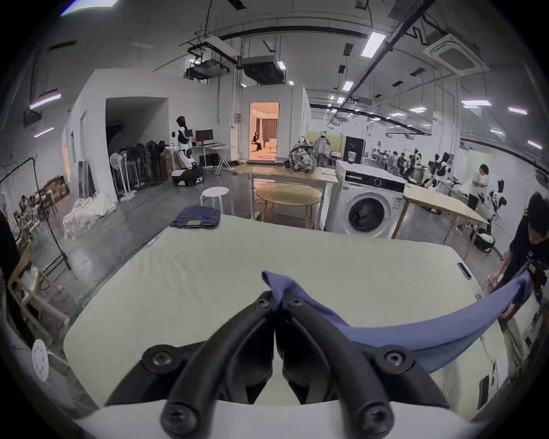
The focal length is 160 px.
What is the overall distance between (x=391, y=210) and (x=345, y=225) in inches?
18.20

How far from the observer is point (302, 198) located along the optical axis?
1.70m

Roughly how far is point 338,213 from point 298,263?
888mm

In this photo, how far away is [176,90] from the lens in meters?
3.16

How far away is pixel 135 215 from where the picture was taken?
2145 mm

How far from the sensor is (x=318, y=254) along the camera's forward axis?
0.74 metres

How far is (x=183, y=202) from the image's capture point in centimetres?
260.4

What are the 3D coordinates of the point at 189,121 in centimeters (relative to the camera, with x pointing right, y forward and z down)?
(-271.5, 409.3, -311.0)

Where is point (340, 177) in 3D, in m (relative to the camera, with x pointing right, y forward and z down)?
(0.574, 1.332, -0.376)

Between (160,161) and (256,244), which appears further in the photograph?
(160,161)

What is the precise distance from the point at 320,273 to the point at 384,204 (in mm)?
1054

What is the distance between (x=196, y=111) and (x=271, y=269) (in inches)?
229.56

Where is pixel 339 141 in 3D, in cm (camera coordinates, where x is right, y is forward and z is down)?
(294.6, 654.3, -359.2)

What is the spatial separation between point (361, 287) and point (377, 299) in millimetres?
86

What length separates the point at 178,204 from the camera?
254.4 cm

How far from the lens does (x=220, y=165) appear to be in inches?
164.83

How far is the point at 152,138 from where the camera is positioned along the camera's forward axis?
368.1 cm

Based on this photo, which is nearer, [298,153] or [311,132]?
[298,153]

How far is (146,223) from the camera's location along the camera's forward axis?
1965 millimetres

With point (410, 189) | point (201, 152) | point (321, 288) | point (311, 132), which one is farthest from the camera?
point (311, 132)

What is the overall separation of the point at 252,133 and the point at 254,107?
1160mm

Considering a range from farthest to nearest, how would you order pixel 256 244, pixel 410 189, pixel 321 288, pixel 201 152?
pixel 201 152 → pixel 410 189 → pixel 256 244 → pixel 321 288

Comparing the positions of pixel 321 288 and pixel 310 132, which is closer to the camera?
pixel 321 288
